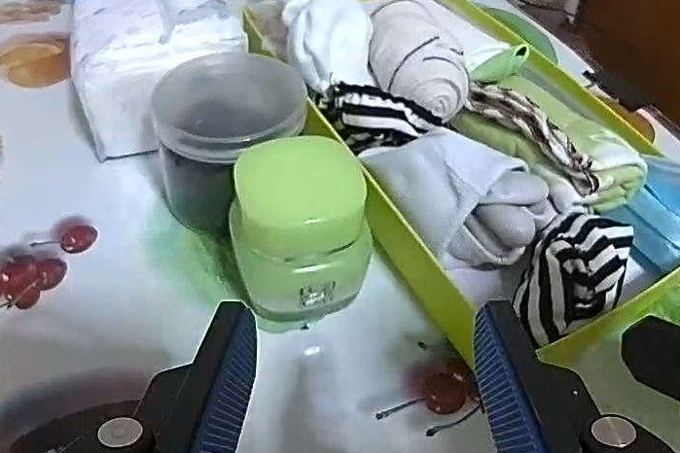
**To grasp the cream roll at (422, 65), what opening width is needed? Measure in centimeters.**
Around 4.9 centimeters across.

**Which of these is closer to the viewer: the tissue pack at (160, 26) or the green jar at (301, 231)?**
That would be the green jar.

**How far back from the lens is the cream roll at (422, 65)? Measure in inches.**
The cream roll at (422, 65) sits about 11.8 inches away.

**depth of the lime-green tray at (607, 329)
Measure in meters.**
0.229 meters.

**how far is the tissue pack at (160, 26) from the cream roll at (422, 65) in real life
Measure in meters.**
~0.133 meters

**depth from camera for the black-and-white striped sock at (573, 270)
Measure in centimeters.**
Roughly 22.8 centimeters.

